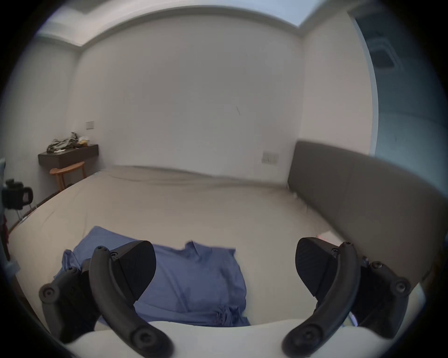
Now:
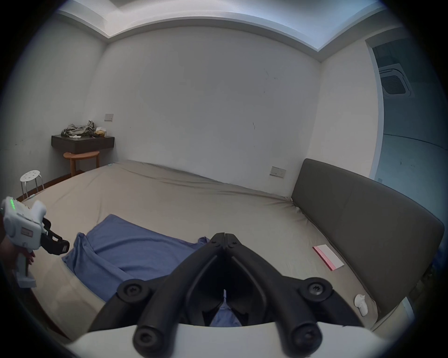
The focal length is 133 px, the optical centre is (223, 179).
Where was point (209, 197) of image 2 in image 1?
[198, 194]
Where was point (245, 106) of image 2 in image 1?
[227, 92]
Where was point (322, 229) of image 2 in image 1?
[324, 215]
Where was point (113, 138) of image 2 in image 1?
[96, 146]
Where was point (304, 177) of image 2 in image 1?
[299, 161]
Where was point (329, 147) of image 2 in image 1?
[322, 126]
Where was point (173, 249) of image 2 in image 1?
[159, 257]
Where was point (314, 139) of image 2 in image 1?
[305, 119]
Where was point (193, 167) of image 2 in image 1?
[180, 164]
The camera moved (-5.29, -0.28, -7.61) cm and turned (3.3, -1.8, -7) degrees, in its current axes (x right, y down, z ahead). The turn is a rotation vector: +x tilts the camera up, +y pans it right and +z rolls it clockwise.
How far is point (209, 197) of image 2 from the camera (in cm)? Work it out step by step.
In image 1: (198, 194)
Lens distortion: small
With the camera's turn undone = (198, 194) rotated by (-3.3, 1.8, 7) degrees = (200, 199)
Parallax in x = 200 - 209 = -9 px, too small to triangulate
Depth ≈ 97.5 cm
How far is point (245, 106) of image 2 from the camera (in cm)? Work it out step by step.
In image 1: (227, 92)
Lens distortion: too large to triangulate
Depth ≈ 118.3 cm
